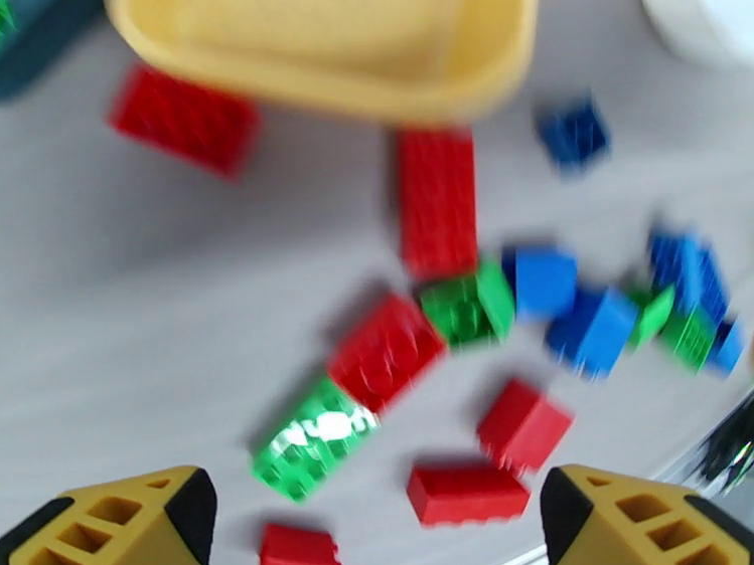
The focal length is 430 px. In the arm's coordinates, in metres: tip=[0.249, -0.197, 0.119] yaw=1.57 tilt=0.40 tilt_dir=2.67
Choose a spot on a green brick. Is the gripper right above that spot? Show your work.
Green brick: at (327, 425)
Spot straight below the gripper: (327, 380)
Gap right in the image ~ 0.000 m
Gap up in the image ~ -0.023 m
Image right, in the arm's axes = (cos(yaw), sin(yaw)) = (cos(1.57), sin(1.57)) = (0.001, 1.000)
Image up, in the arm's axes = (-sin(yaw), cos(yaw)) = (-1.000, 0.001)
Move = gap right * image right + gap up * image up = 0.000 * (0.001, 1.000) + (-0.023) * (-1.000, 0.001) = (0.023, 0.000) m
Target = tip + move = (0.249, -0.197) + (0.023, 0.000) = (0.272, -0.197) m
Length of the move = sqrt(0.023**2 + 0.000**2) = 0.023 m
Lined up (within 0.02 m)? 0.023 >= 0.02, so no
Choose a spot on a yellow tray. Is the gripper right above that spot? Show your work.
Yellow tray: at (403, 62)
Spot straight below the gripper: (327, 380)
Gap right in the image ~ 0.037 m
Gap up in the image ~ 0.149 m
Image right, in the arm's axes = (cos(yaw), sin(yaw)) = (cos(1.57), sin(1.57)) = (0.001, 1.000)
Image up, in the arm's axes = (-sin(yaw), cos(yaw)) = (-1.000, 0.001)
Move = gap right * image right + gap up * image up = 0.037 * (0.001, 1.000) + 0.149 * (-1.000, 0.001) = (-0.149, 0.037) m
Target = tip + move = (0.249, -0.197) + (-0.149, 0.037) = (0.100, -0.160) m
Length of the move = sqrt((-0.149)**2 + 0.037**2) = 0.154 m
Lined up (within 0.02 m)? 0.154 >= 0.02, so no
